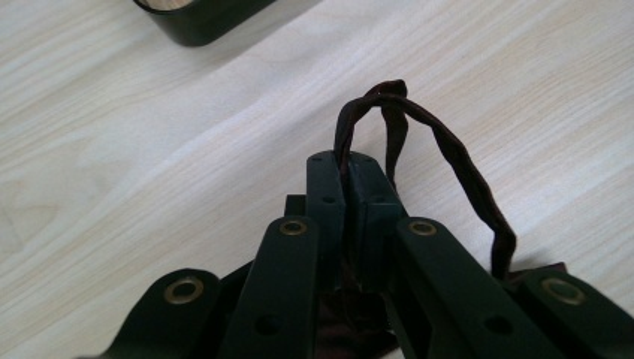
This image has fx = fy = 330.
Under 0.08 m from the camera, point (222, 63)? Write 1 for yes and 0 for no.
0

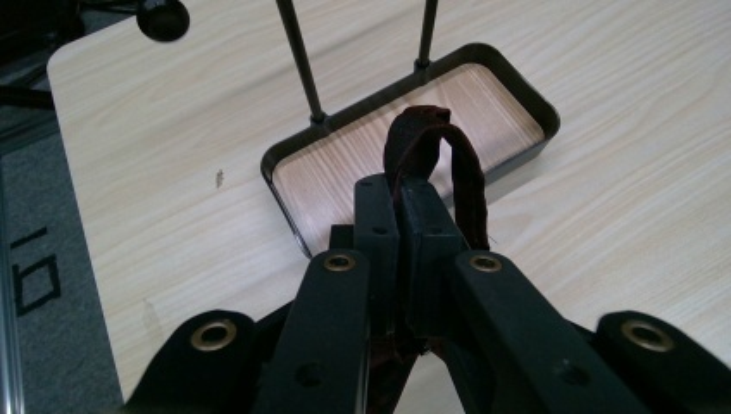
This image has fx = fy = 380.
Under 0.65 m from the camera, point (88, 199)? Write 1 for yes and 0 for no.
1

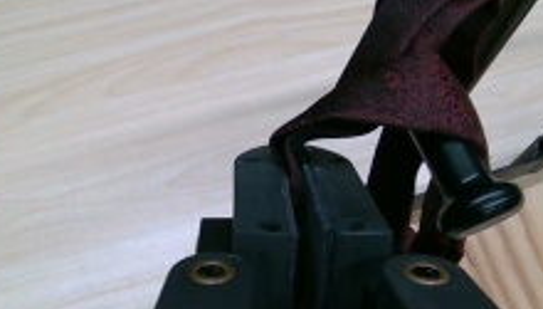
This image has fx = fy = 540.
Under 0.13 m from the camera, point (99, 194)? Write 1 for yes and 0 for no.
0

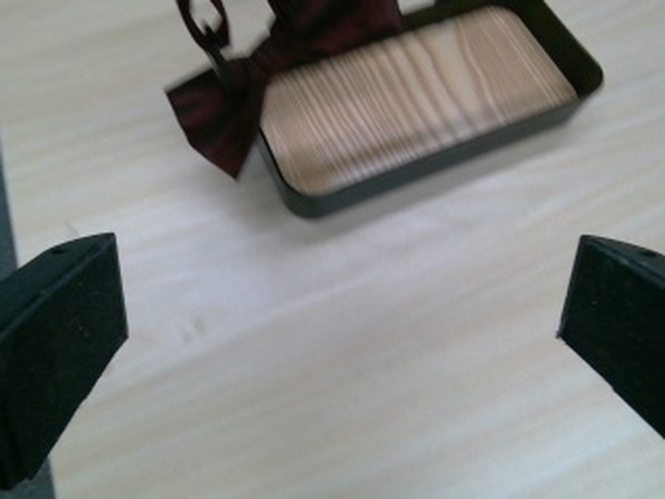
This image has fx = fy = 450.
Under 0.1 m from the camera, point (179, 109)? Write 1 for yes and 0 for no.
0

